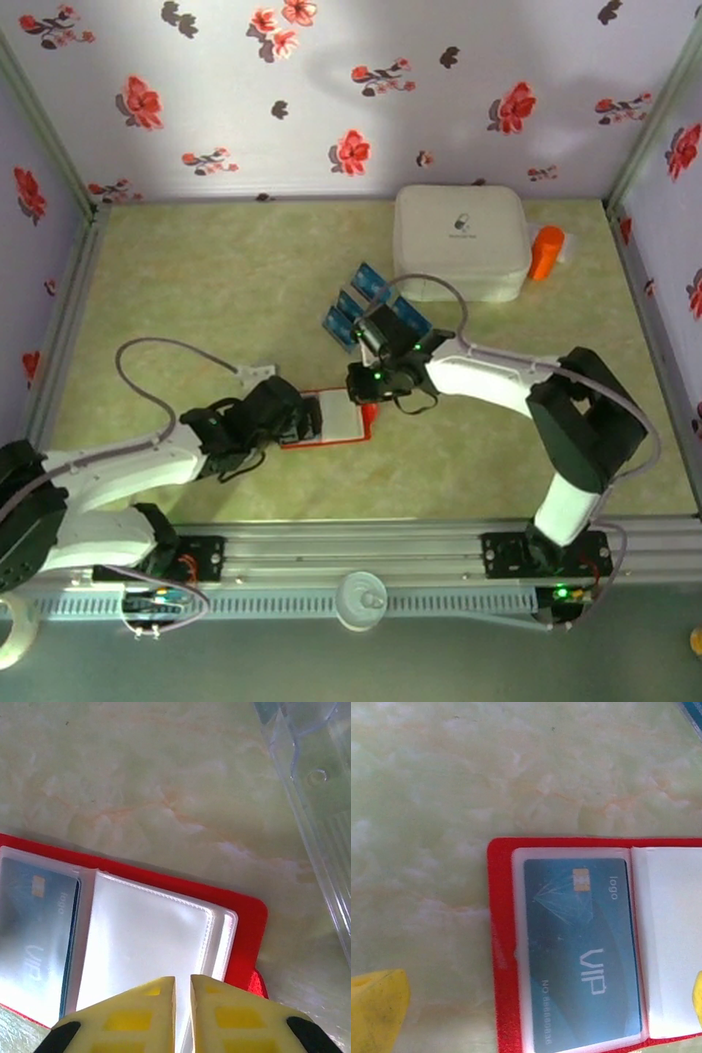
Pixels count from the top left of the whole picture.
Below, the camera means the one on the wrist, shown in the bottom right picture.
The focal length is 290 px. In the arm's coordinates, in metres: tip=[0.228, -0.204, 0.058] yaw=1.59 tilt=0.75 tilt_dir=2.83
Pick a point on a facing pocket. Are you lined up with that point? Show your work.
Facing pocket: at (693, 942)
Where the gripper would land, going straight down: (528, 958)
Error right in the image ≈ 0.089 m
Error up in the image ≈ 0.006 m
Image right, in the arm's axes = (cos(yaw), sin(yaw)) = (cos(1.59), sin(1.59)) = (-0.019, 1.000)
Image up, in the arm's axes = (-sin(yaw), cos(yaw)) = (-1.000, -0.019)
Move = error right × image right + error up × image up = 0.089 × (-0.019, 1.000) + 0.006 × (-1.000, -0.019) = (-0.008, 0.089) m
Goal = tip + move = (0.228, -0.204) + (-0.008, 0.089) = (0.220, -0.115) m
Length of the move = √((-0.008)² + 0.089²) = 0.089 m
Lined up (within 0.02 m)? 0.089 ≥ 0.02, so no
